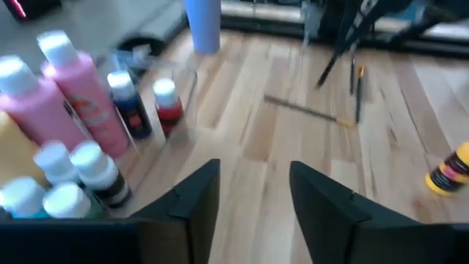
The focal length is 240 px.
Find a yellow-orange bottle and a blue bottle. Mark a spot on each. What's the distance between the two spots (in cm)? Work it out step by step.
Yellow-orange bottle: at (447, 179), depth ≈ 28.6 cm
Blue bottle: at (124, 92), depth ≈ 29.9 cm
Difference in the image plane ≈ 41.2 cm
Depth difference = 29.9 − 28.6 = 1.3 cm
Straight-line distance = √(difference in the image plane² + depth difference²) = √(41.2² + 1.3²) = 41.2 cm
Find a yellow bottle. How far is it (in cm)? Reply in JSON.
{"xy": [18, 149], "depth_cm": 20.7}
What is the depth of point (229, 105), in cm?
41.9
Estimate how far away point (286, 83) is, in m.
0.463
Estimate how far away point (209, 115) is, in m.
0.401
